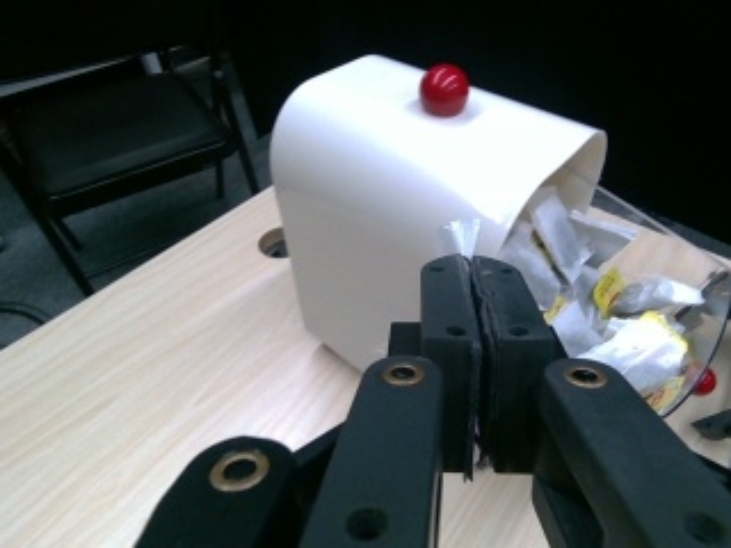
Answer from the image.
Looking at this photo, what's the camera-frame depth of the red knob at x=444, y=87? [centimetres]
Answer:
Close to 24.7 centimetres.
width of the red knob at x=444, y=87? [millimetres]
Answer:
Just about 23 millimetres.
